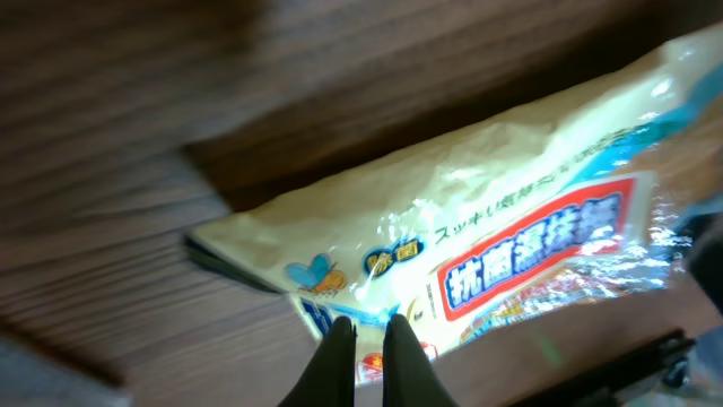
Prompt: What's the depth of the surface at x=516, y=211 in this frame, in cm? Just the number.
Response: 13.3

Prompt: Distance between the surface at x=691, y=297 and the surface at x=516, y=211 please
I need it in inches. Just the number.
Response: 14.8

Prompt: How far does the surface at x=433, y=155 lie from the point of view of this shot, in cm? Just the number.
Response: 11.8

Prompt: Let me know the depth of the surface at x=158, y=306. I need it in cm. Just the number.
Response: 14.8

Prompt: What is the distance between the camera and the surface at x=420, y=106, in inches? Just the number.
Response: 5.2

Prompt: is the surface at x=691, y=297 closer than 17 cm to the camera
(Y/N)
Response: N

